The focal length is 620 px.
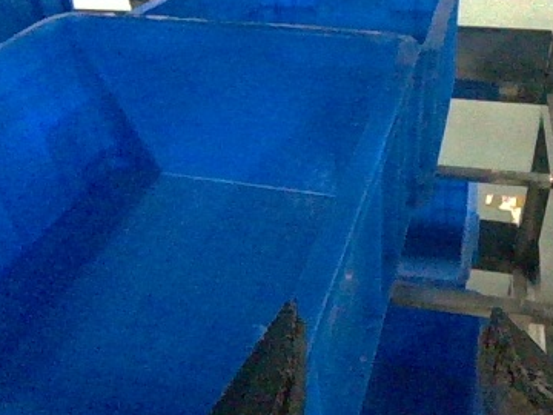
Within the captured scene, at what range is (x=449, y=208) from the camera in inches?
43.49

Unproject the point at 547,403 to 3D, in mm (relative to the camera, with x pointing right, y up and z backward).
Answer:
(33, -24, -74)

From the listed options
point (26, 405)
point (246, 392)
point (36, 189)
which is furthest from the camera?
point (36, 189)

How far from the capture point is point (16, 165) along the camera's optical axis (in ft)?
1.717

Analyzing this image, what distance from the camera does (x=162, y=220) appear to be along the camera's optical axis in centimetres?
56.7

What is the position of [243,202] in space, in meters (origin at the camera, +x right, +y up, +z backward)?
(-0.030, 0.005, -0.575)

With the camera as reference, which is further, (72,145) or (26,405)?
(72,145)

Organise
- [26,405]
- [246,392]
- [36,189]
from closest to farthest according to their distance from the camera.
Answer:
[246,392], [26,405], [36,189]

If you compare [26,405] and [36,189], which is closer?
[26,405]

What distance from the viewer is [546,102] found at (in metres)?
0.817

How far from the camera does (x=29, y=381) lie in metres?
0.443

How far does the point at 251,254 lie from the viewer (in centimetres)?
52.2

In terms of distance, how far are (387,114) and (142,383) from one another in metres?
0.245

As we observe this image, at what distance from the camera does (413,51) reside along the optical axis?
0.445 m

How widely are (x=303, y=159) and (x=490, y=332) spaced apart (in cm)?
46.6

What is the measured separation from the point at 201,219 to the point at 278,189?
0.252 feet

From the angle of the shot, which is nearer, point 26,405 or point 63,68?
point 26,405

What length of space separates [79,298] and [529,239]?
0.849m

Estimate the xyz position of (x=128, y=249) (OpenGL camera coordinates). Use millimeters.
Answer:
(-126, -36, -542)

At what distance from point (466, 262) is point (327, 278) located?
82.8 centimetres

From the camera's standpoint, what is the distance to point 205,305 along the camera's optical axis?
0.484 meters

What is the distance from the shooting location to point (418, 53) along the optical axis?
446 millimetres
